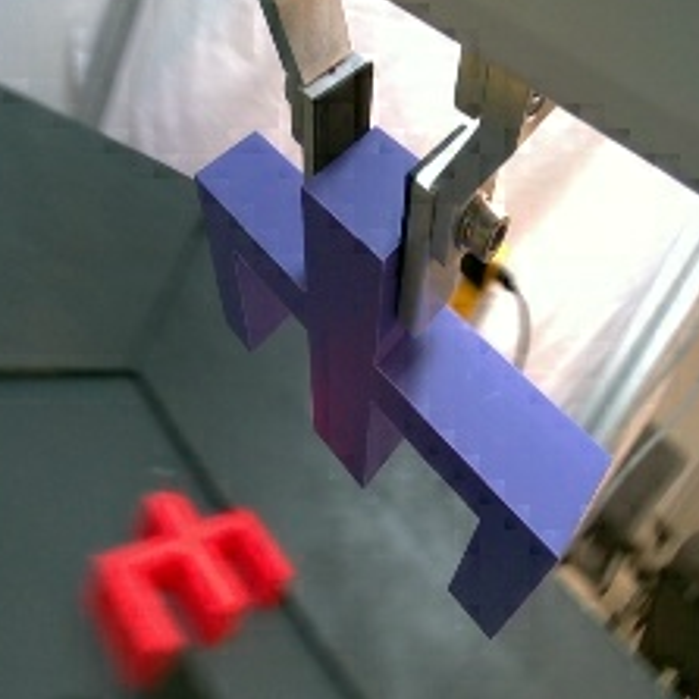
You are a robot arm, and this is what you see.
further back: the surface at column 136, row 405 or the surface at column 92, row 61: the surface at column 92, row 61
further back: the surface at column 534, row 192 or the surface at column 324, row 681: the surface at column 534, row 192
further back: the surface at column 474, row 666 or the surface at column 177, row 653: the surface at column 474, row 666
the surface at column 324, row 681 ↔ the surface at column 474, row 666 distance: 135 mm
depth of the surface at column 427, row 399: 143 mm
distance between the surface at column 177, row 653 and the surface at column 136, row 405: 270 mm
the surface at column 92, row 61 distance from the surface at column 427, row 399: 922 mm
